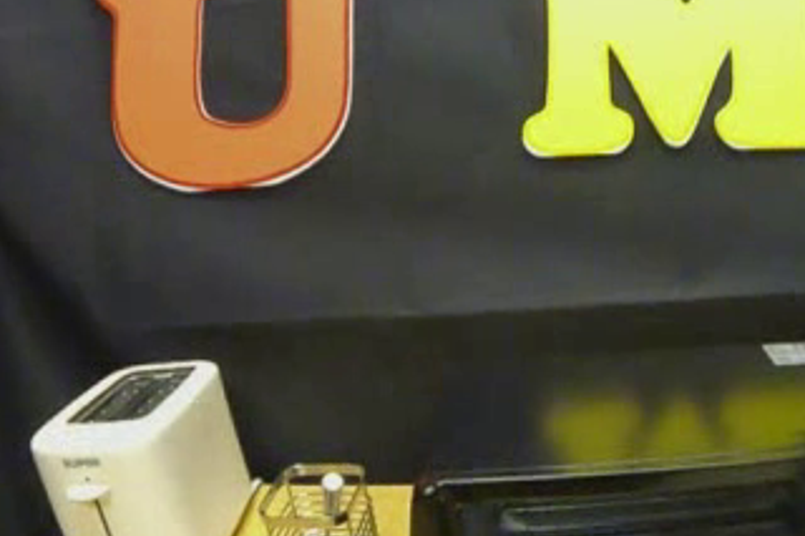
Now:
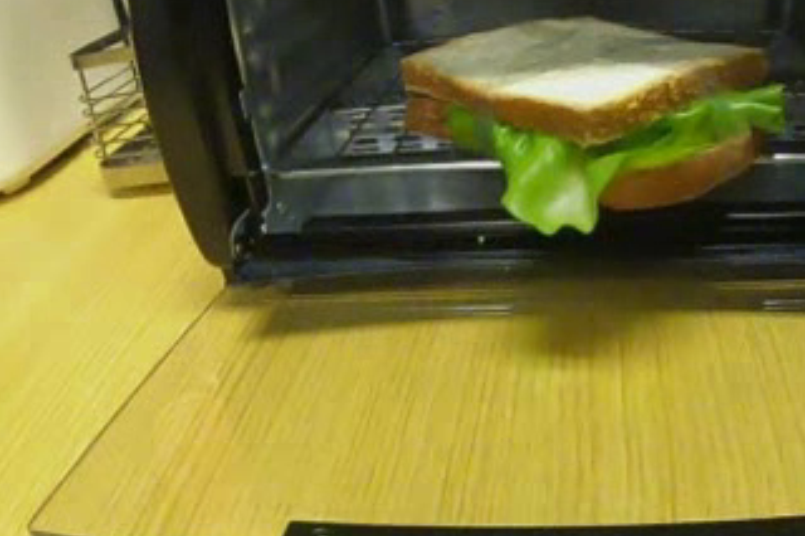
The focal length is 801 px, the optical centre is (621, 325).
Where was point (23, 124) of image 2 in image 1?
[196, 532]
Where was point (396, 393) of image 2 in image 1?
out of view
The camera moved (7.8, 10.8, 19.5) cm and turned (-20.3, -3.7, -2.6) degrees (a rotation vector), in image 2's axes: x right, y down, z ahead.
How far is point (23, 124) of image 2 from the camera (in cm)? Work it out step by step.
In image 1: (196, 532)
Lens distortion: too large to triangulate
Depth by eye ≈ 38.4 cm
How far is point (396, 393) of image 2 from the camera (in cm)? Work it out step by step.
In image 1: out of view, so can't triangulate
Depth by eye ≈ 25.1 cm
